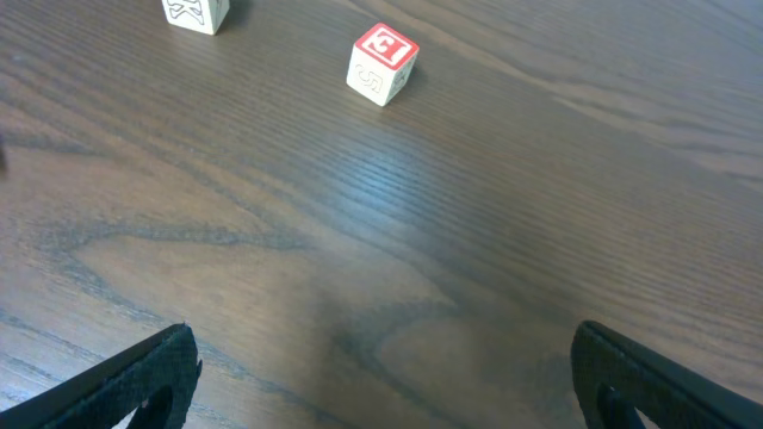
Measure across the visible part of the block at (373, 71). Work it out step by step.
True span ≈ 4.1 cm
Endpoints: (360, 93), (399, 33)
Apparent span = sqrt((399 - 360)^2 + (93 - 33)^2) = 72 px
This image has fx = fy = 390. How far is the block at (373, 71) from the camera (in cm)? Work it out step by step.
Distance = focal length * true span / apparent span = 390 * 4.1 / 72 = 22.2 cm
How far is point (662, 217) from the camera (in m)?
0.254
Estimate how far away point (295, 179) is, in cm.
20.7
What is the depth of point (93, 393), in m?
0.067
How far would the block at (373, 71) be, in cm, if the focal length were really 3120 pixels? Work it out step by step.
Distance = focal length * true span / apparent span = 3120 * 4.1 / 72 = 177.7 cm
